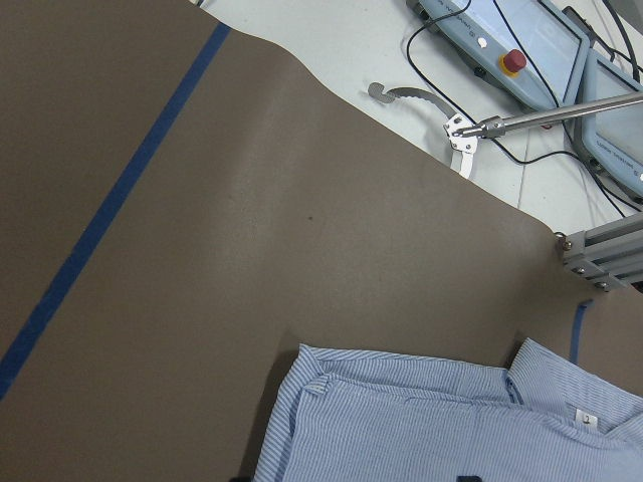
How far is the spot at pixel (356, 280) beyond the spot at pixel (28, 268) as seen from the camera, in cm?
about 9.1 cm
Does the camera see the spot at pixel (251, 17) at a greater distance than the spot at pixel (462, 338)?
yes
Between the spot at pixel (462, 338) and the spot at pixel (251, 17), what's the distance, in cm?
about 40.2 cm
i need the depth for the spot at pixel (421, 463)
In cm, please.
about 32.4 cm
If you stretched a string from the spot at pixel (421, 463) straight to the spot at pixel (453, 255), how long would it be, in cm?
about 16.5 cm
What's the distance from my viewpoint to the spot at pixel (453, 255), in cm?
about 39.6 cm
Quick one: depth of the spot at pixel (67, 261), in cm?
about 26.5 cm
